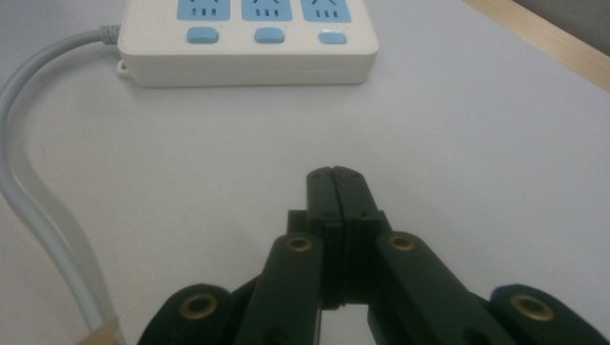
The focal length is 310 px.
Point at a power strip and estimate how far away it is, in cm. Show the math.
Position in the image: (196, 42)
Edges: (118, 43), (377, 43)
Apparent span = 377 - 118 = 259 px
Physical span ≈ 16.5 cm
Distance from the camera = focal length · physical span / apparent span = 310 · 16.5 / 259 = 19.7 cm
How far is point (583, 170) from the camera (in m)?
0.22
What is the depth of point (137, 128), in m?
0.19
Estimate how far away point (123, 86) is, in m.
0.21
